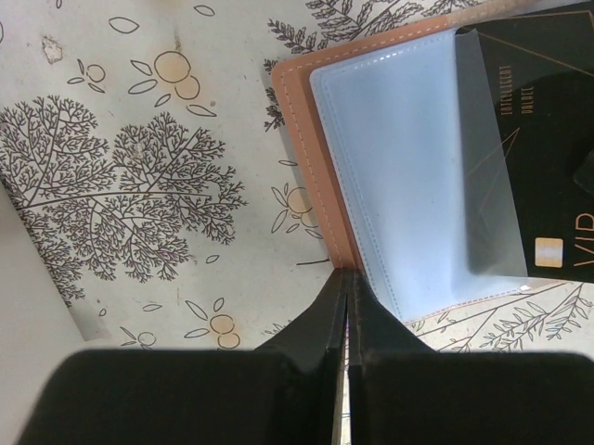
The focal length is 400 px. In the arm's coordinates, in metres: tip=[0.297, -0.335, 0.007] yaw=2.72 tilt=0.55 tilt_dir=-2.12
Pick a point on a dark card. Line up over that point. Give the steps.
Dark card: at (575, 57)
Where the gripper would land: (348, 271)
Gap right in the image ≈ 0.062 m
Gap up in the image ≈ 0.075 m
Image right, in the arm's axes = (cos(yaw), sin(yaw)) = (cos(2.72), sin(2.72)) = (-0.912, 0.409)
Image up, in the arm's axes = (-sin(yaw), cos(yaw)) = (-0.409, -0.912)
Move = gap right × image right + gap up × image up = 0.062 × (-0.912, 0.409) + 0.075 × (-0.409, -0.912) = (-0.087, -0.043) m
New position = tip + move = (0.297, -0.335) + (-0.087, -0.043) = (0.210, -0.378) m
Distance to move = √((-0.087)² + (-0.043)²) = 0.097 m
Lined up already (within 0.02 m)? 0.097 ≥ 0.02, so no
